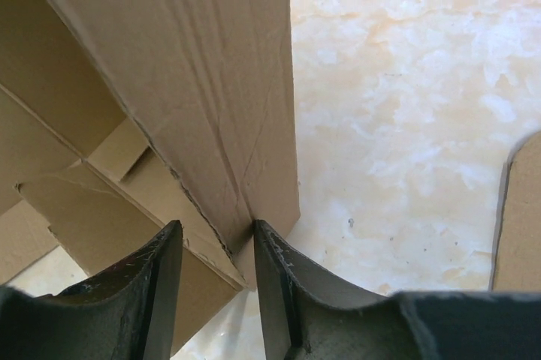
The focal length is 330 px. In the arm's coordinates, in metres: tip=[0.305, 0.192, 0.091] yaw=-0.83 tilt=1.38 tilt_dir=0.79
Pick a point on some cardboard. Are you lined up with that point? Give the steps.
Cardboard: at (520, 264)
Spot straight below the gripper: (218, 226)
Offset right in the picture ≈ 0.155 m
Offset up in the picture ≈ -0.007 m
Picture right, in the arm's axes = (cos(yaw), sin(yaw)) = (cos(-0.83), sin(-0.83)) = (0.675, -0.738)
Picture up, in the arm's axes = (-sin(yaw), cos(yaw)) = (0.738, 0.675)
Move = offset right × picture right + offset up × picture up = 0.155 × (0.675, -0.738) + (-0.007) × (0.738, 0.675) = (0.099, -0.119) m
New position = tip + move = (0.305, 0.192) + (0.099, -0.119) = (0.404, 0.073) m
Length of the move = √(0.099² + (-0.119)²) = 0.155 m
Lined up (within 0.02 m)? 0.155 ≥ 0.02, so no
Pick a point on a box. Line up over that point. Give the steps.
Box: at (24, 133)
Spot straight below the gripper: (218, 226)
Offset right in the picture ≈ -0.153 m
Offset up in the picture ≈ 0.092 m
Picture right, in the arm's axes = (cos(yaw), sin(yaw)) = (cos(-0.83), sin(-0.83)) = (0.675, -0.738)
Picture up, in the arm's axes = (-sin(yaw), cos(yaw)) = (0.738, 0.675)
Move = offset right × picture right + offset up × picture up = -0.153 × (0.675, -0.738) + 0.092 × (0.738, 0.675) = (-0.035, 0.175) m
New position = tip + move = (0.305, 0.192) + (-0.035, 0.175) = (0.270, 0.367) m
Length of the move = √((-0.035)² + 0.175²) = 0.178 m
Lined up before the move (within 0.02 m)? 0.178 ≥ 0.02, so no
